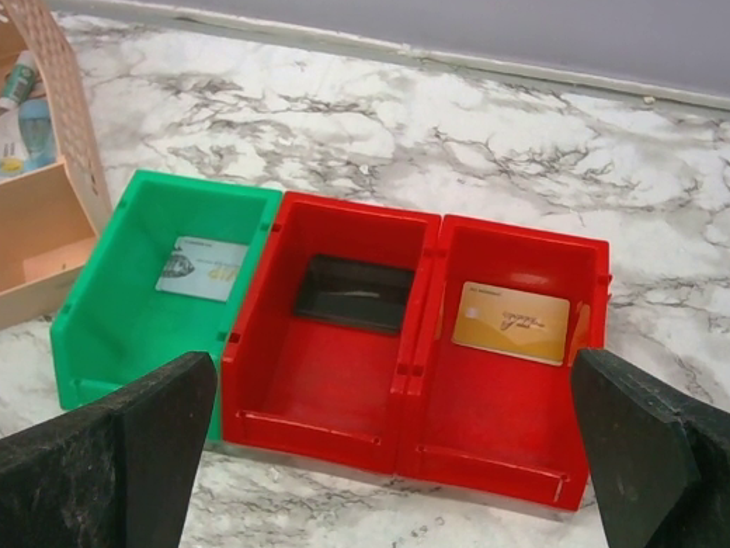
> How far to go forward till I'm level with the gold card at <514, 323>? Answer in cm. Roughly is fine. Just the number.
20
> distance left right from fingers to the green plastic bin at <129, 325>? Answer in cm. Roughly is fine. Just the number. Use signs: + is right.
-22
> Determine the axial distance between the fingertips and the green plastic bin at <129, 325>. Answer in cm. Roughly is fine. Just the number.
20
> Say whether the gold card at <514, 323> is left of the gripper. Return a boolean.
False
